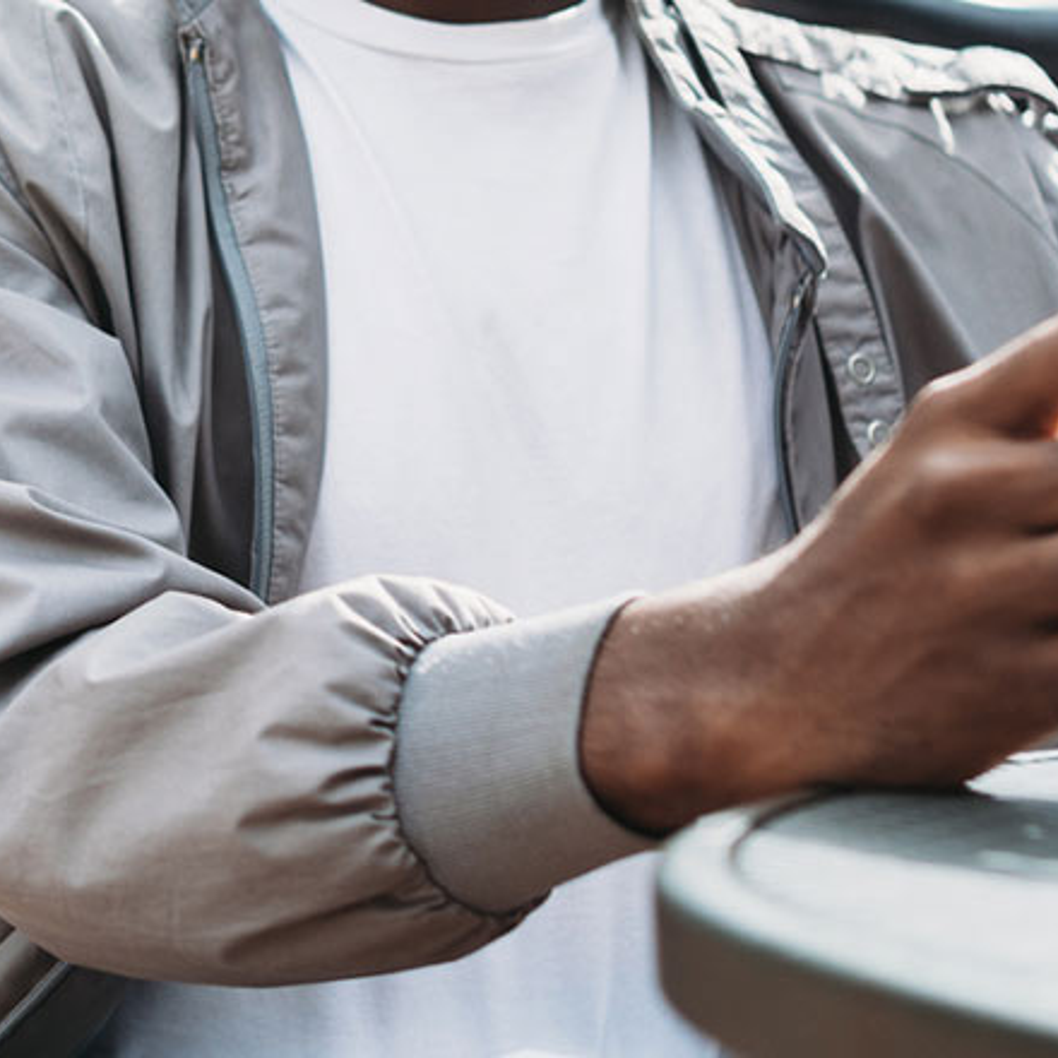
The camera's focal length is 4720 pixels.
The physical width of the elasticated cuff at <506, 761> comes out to 0.3 ft.
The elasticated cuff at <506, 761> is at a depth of 4.7 ft.
